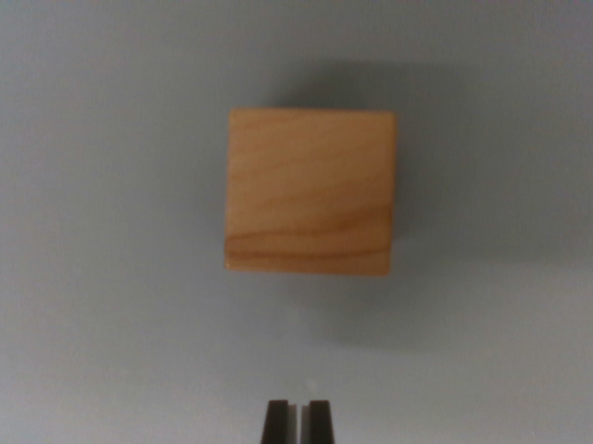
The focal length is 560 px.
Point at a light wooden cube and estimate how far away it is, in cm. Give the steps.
Location: (309, 191)
Edge pixels: (227, 188), (394, 194)
Span in pixels = √((394 − 227)² + (194 − 188)²) = 167 px
Physical span ≈ 4.3 cm
Depth = focal length × physical span ÷ span in pixels = 560 × 4.3 ÷ 167 = 14.4 cm
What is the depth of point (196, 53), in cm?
18.7
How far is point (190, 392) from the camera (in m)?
0.196
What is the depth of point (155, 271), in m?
0.193
